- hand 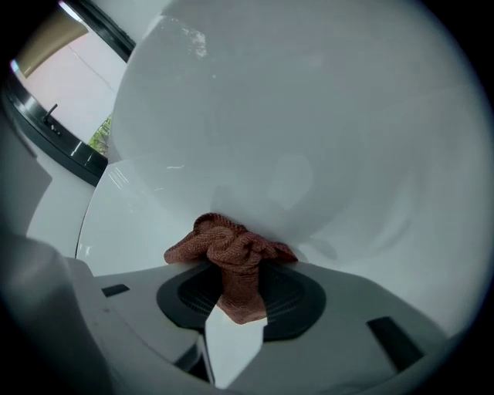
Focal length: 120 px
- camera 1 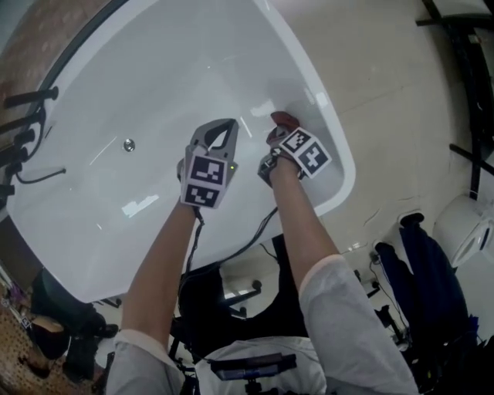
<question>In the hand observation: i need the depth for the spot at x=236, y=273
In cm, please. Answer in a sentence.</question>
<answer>It's about 7.9 centimeters away.</answer>
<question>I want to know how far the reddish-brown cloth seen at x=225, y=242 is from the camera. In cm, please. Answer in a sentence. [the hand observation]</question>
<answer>The depth is 8.8 centimeters.</answer>
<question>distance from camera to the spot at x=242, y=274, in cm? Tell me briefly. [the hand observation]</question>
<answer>Somewhere near 7.9 centimeters.</answer>
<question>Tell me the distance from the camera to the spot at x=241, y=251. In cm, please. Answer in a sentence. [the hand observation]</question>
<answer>It's roughly 8.3 centimeters from the lens.</answer>
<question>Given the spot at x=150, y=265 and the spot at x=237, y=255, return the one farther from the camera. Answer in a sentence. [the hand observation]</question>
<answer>The spot at x=150, y=265 is further away.</answer>
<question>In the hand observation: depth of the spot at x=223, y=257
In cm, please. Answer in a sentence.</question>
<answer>It's about 8.0 centimeters away.</answer>
